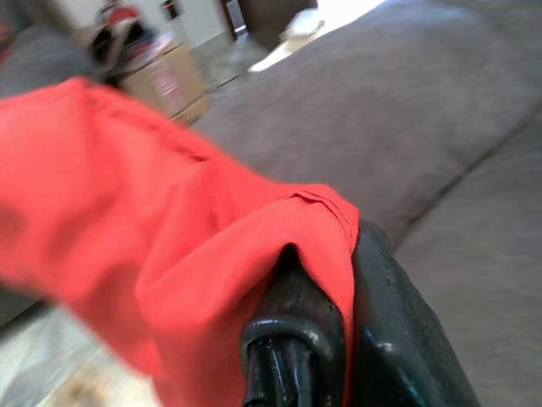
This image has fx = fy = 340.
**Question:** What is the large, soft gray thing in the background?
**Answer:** It looks like a gray sofa or cushion.

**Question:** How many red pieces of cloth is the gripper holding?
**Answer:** The gripper is holding one red piece of cloth.

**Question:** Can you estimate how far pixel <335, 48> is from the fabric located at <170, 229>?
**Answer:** Best guess: 37.6 centimeters.

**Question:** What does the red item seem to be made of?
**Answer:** Fabric

